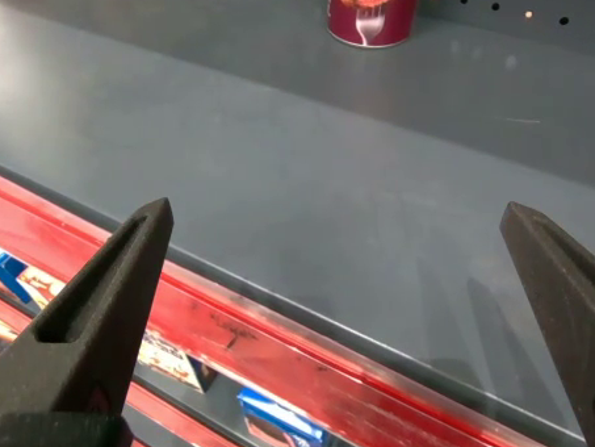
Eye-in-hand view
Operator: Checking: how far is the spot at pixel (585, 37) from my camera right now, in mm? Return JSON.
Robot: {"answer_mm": 324}
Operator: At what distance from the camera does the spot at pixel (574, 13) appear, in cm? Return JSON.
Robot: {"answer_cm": 31.7}
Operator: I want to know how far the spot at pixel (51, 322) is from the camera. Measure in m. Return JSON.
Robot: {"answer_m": 0.080}
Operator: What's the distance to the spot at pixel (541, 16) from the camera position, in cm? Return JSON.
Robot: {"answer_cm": 32.7}
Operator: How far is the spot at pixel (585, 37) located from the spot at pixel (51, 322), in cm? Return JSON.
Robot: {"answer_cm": 39.5}
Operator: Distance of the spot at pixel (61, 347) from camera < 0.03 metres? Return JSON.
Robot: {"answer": false}
